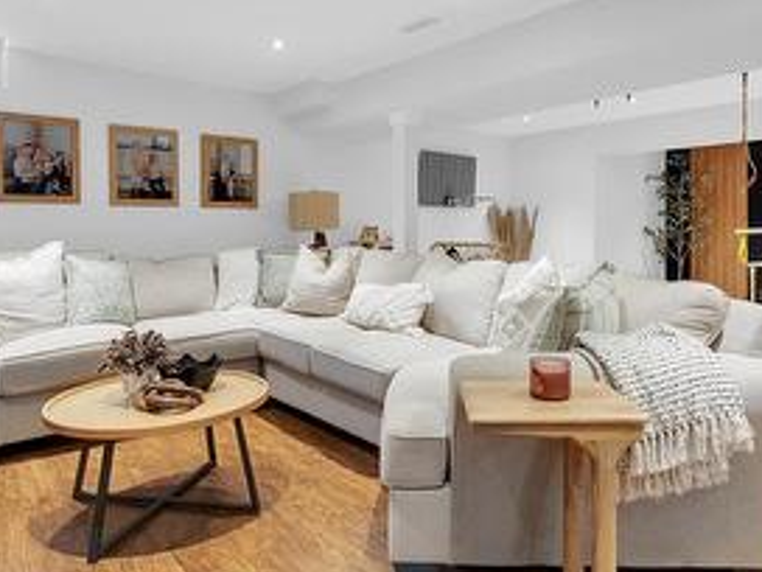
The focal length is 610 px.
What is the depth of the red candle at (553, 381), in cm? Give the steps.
Endpoints: (551, 354), (551, 401)
Actual span ≈ 12.5 cm
Apparent span = 401 − 354 = 47 px
Distance = focal length × actual span ÷ apparent span = 610 × 12.5 ÷ 47 = 162.2 cm
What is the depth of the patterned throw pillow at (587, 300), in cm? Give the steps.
Endpoints: (611, 264), (567, 348)
Actual span ≈ 37.6 cm
Apparent span = √((611 − 567)² + (348 − 264)²) = 95 px
Distance = focal length × actual span ÷ apparent span = 610 × 37.6 ÷ 95 = 241.4 cm
